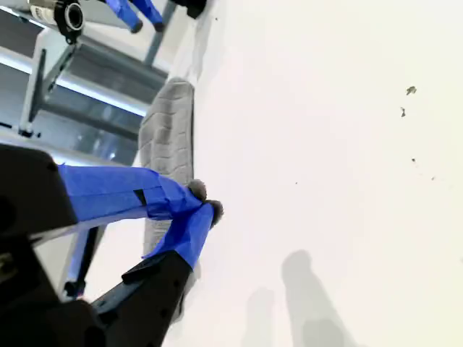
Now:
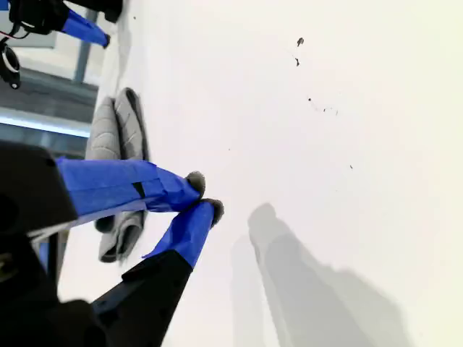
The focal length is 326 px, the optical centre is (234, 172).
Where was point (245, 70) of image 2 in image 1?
[332, 104]
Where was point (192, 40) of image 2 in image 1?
[274, 55]
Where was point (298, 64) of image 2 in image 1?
[403, 115]
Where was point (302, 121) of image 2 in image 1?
[396, 183]
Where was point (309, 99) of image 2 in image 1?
[413, 159]
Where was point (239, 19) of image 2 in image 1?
[334, 46]
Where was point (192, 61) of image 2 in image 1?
[270, 77]
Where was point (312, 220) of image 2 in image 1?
[387, 305]
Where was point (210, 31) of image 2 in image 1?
[297, 50]
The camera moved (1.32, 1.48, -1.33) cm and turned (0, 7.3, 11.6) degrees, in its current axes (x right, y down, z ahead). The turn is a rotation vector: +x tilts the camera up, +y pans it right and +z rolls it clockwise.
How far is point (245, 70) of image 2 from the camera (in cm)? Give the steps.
Same point in image 1: (332, 104)
Lens distortion: small
Corrected for the turn = (332, 104) rotated by (0, -7.3, -11.6) degrees = (273, 92)
Shift in x = 273 − 245 = 28 px
Pixels from centre = 273 − 234 = 39 px
Depth = (focal length × move right − pixels from centre × move ahead) ÷ shift = (326 × 1.32 − 39 × (-1.33)) ÷ 28 = (430.32 − (-51.87)) ÷ 28 = 482.19 ÷ 28 = 17.2 cm
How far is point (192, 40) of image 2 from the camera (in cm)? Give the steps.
Same point in image 1: (274, 55)
Lens distortion: small
Corrected for the turn = (274, 55) rotated by (0, -7.3, -11.6) degrees = (208, 54)
Shift in x = 208 − 192 = 16 px
Pixels from centre = 208 − 234 = -26 px
Depth = (focal length × move right − pixels from centre × move ahead) ÷ shift = (326 × 1.32 − (-26) × (-1.33)) ÷ 16 = (430.32 − 34.58) ÷ 16 = 395.74 ÷ 16 = 24.7 cm
